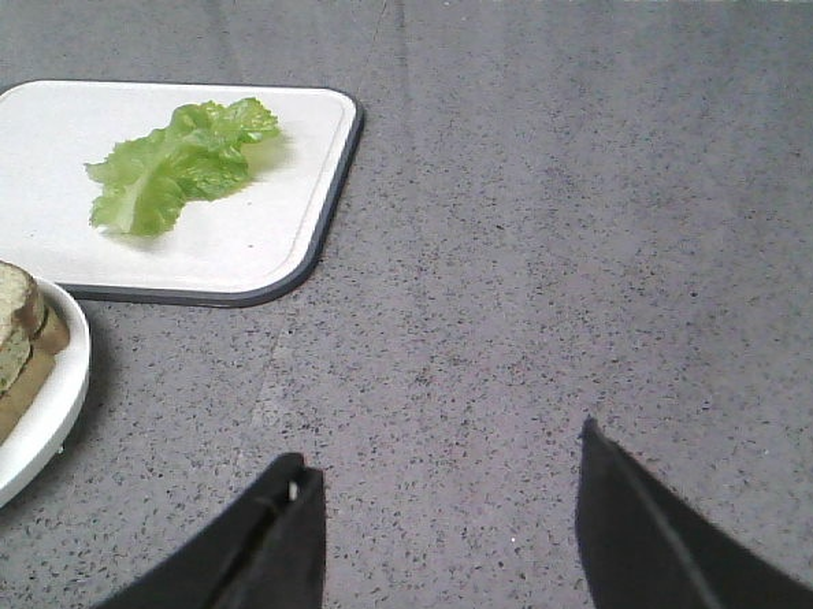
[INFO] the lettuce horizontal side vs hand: left
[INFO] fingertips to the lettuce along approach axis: 0.367 m
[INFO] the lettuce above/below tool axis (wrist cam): up by 0.003 m
